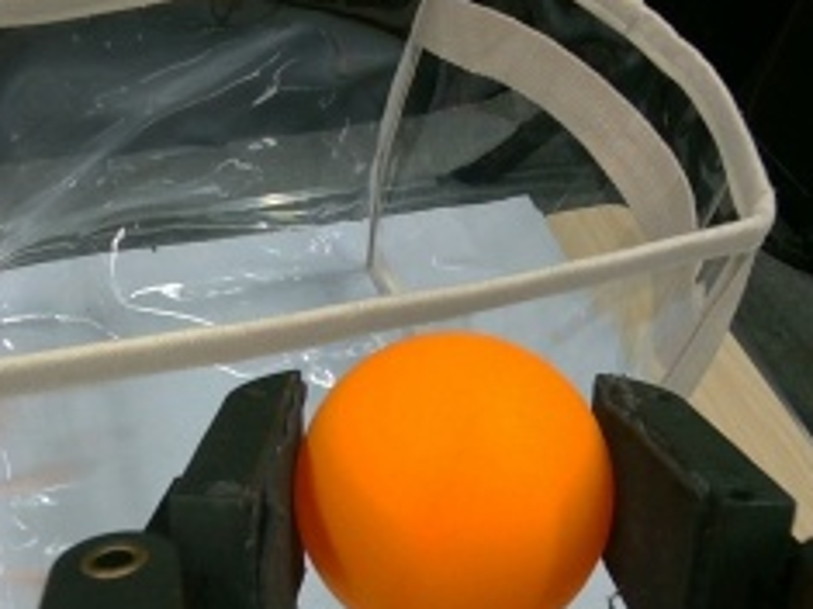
**Would you mind estimating how wide the orange ball is, in centimeters?**
Somewhere near 3.9 centimetres.

**Depth to the orange ball, please. Answer in centimeters.**
Looks like 8.6 centimetres.

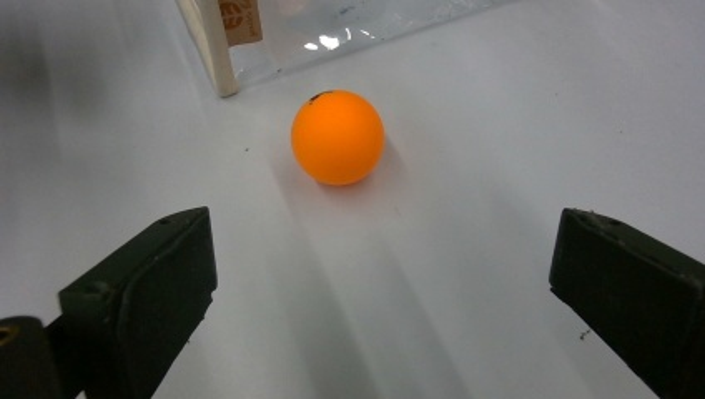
**Depth to the orange ball, please. Answer in centimeters.**
Looks like 13.9 centimetres.

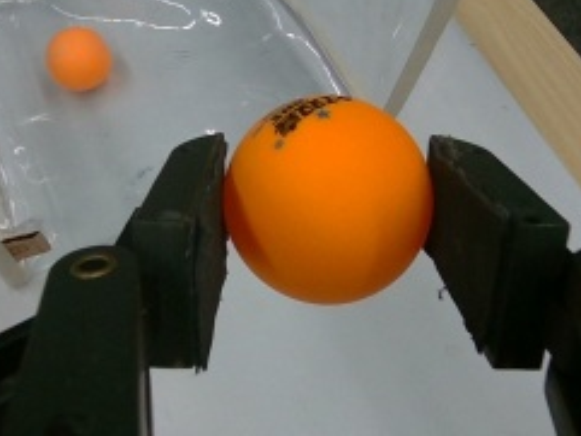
**Depth to the orange ball seen at (80, 61), please. Answer in centimeters.**
Looks like 32.2 centimetres.

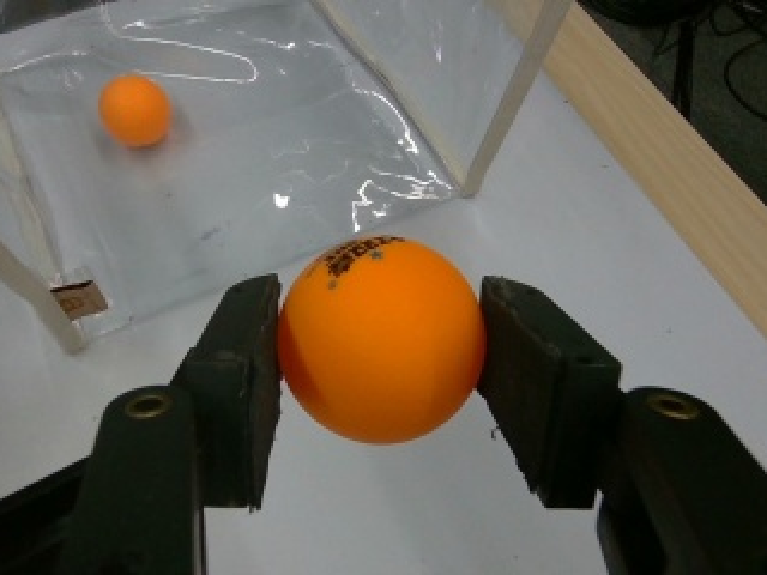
**Depth to the orange ball seen at (135, 106), please. Answer in centimeters.**
Looks like 28.8 centimetres.

